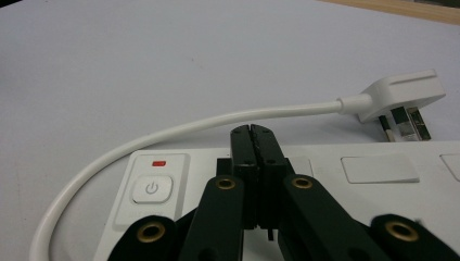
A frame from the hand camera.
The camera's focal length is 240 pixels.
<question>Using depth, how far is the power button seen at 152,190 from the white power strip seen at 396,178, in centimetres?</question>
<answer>10.7</answer>
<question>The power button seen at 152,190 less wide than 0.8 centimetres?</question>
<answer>no</answer>
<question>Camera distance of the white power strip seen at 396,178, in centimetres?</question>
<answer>10.1</answer>
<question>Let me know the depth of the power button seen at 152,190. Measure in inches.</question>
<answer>4.2</answer>
